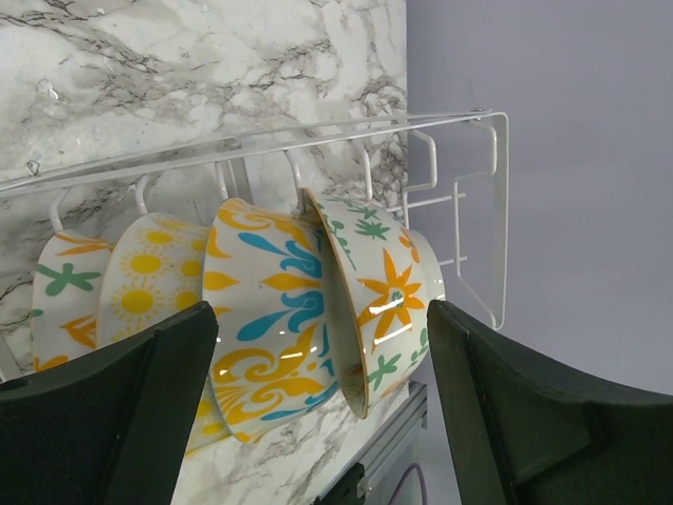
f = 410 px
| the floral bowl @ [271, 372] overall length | 9.4 cm |
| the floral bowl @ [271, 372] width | 4.2 cm |
